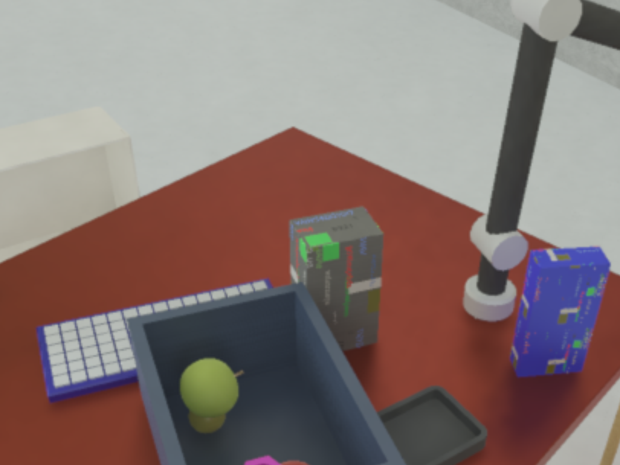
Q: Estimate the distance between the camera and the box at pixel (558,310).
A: Approximately 94 centimeters.
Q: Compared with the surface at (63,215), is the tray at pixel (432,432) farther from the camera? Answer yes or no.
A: No.
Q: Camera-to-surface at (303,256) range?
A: Approximately 96 centimeters.
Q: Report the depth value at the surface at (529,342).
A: Approximately 97 centimeters.
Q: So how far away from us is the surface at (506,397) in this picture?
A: Approximately 97 centimeters.
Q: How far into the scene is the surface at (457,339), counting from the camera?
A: Approximately 106 centimeters.
